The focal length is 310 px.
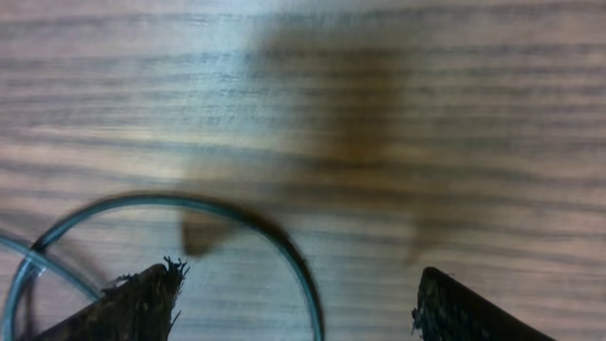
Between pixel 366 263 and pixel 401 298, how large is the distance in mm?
21

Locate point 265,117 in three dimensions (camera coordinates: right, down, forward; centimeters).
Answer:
(-1.0, -1.5, 9.1)

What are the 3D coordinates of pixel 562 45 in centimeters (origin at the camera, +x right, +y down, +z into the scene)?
(7.3, -3.4, 8.4)

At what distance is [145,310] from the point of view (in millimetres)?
75

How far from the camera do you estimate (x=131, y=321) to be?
0.228 ft

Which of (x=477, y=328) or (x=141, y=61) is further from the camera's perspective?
(x=141, y=61)

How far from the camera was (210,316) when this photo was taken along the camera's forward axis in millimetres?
115

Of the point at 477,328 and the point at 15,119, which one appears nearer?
the point at 477,328

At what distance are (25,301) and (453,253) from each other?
156mm

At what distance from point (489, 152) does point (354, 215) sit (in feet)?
0.150

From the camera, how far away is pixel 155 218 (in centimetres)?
10.2

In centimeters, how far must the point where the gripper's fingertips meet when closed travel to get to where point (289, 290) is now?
1.9

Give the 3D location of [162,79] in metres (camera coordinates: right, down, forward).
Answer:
(-0.039, -0.026, 0.087)

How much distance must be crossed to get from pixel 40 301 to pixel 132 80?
0.092m

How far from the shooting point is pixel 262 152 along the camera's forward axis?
0.309ft

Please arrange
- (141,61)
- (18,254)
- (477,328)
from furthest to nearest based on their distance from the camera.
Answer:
(18,254) > (141,61) > (477,328)

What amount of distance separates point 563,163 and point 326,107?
7.7 cm

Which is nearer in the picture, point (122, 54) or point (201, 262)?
point (122, 54)

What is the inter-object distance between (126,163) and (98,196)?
16mm

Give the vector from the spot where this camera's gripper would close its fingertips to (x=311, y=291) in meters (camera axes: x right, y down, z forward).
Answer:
(0.004, 0.009, 0.016)

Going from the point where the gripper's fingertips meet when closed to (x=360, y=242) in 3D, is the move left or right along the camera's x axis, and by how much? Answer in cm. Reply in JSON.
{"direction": "right", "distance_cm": 2.1}

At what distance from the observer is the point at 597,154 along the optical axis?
0.309ft

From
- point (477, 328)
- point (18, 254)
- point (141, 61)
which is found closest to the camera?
point (477, 328)

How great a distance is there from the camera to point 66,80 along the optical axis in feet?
0.287

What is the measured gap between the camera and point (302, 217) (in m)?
0.101

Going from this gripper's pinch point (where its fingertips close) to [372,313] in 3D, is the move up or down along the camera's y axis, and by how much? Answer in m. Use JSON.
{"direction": "down", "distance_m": 0.019}

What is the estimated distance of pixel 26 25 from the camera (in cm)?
8.3
